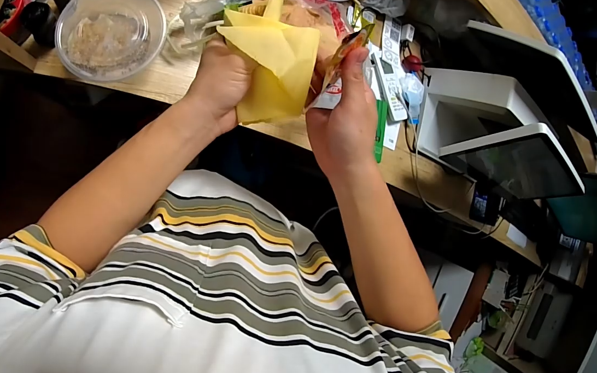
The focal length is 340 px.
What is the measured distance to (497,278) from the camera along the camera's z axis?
139.2 cm

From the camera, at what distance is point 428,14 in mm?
677

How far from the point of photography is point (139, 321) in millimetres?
179

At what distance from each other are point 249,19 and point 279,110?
0.314 ft

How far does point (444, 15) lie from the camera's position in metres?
0.657

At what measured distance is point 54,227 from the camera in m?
0.270

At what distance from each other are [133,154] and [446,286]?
1.625 meters

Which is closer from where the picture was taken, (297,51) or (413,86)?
(297,51)

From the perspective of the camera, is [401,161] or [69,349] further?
[401,161]

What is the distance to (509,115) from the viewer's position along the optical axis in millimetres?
554

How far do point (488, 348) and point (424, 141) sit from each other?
4.774 ft

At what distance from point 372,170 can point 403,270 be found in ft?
0.395

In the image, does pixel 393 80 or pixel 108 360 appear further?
pixel 393 80

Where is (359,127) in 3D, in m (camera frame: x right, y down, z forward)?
(0.056, -0.053, 0.298)

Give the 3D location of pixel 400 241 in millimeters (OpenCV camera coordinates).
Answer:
(114, 56, 357)

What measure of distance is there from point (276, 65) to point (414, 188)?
0.607 m

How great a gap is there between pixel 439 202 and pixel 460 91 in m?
0.313

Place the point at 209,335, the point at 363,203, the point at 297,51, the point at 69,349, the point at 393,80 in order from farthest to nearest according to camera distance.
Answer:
the point at 393,80 → the point at 363,203 → the point at 297,51 → the point at 209,335 → the point at 69,349

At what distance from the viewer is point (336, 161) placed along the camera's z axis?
0.322 m

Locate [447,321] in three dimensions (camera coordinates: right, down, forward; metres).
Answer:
(0.758, 0.599, 1.418)

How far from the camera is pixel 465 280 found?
4.846 feet

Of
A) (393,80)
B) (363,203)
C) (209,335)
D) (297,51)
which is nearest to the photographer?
(209,335)

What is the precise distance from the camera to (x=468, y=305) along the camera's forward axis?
1.442 metres
